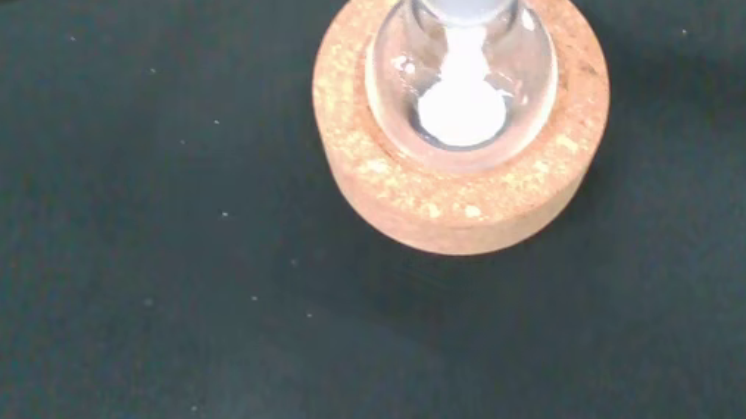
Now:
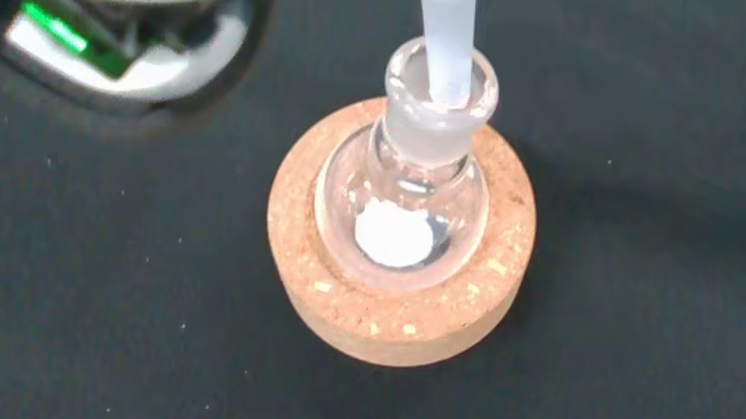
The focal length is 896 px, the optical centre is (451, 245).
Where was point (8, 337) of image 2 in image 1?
[38, 225]
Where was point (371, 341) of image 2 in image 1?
[430, 225]
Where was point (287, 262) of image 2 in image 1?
[336, 140]
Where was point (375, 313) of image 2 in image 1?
[435, 194]
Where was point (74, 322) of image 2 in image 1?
[108, 209]
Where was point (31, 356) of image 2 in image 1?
[64, 245]
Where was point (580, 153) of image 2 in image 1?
[651, 22]
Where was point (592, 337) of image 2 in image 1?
[666, 222]
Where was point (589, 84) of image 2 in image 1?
out of view
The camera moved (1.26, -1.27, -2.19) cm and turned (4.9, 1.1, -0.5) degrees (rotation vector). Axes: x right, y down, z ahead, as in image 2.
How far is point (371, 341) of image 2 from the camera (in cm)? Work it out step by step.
In image 1: (430, 225)
Lens distortion: small
With the camera's turn undone = (430, 225) rotated by (-4.9, -1.1, 0.5) degrees = (413, 301)
Parallax in x = 413 - 371 = 42 px
Pixels from centre = 413 - 451 = -38 px
Depth = (focal length × move right - pixels from centre × move ahead) / parallax = (896 × 1.26 - (-38) × (-2.19)) / 42 = (1128.96 - 83.22) / 42 = 1045.74 / 42 = 24.9 cm
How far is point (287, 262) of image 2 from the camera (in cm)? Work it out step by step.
In image 1: (336, 140)
Lens distortion: small
With the camera's turn undone = (336, 140) rotated by (-4.9, -1.1, 0.5) degrees = (320, 216)
Parallax in y = 216 - 262 = -46 px
Pixels from centre = 216 - 245 = -29 px
Depth = (focal length × move down - pixels from centre × move ahead) / parallax = (896 × (-1.27) - (-29) × (-2.19)) / (-46) = (-1137.92 - 63.51) / (-46) = -1201.43 / (-46) = 26.1 cm
